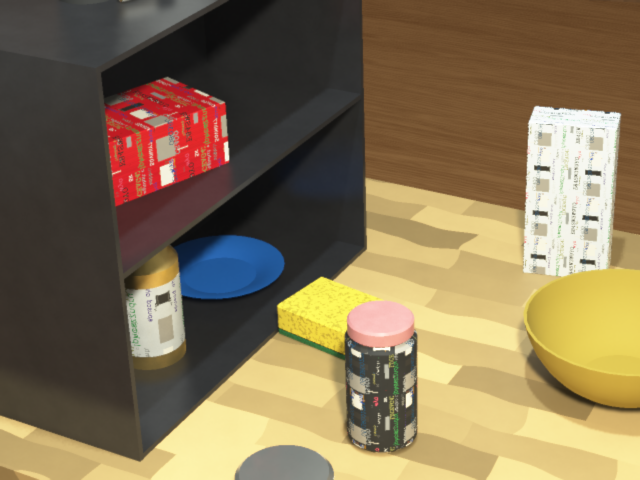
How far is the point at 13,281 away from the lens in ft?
4.216

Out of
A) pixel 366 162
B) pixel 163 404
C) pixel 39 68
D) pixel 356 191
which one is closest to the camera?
pixel 39 68

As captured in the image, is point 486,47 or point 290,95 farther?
point 486,47

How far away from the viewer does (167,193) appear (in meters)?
1.353

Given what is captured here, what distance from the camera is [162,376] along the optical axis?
1.419m

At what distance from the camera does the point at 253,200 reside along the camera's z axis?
1.690 metres

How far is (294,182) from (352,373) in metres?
0.420

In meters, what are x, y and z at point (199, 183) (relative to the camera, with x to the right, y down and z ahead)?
(-0.114, -0.053, 1.370)

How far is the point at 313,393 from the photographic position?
1394mm

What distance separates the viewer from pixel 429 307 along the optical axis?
152.8 cm

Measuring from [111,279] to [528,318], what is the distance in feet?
1.345

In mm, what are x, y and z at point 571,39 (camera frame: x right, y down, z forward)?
(699, -557, 4023)

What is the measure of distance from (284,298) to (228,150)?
0.194 meters

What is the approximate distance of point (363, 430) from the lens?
1294 millimetres

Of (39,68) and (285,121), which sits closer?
(39,68)

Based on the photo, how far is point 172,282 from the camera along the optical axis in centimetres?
140.2

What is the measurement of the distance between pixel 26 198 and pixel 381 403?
0.355 meters

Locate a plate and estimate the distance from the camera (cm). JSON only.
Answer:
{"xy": [226, 266], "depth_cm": 160.1}
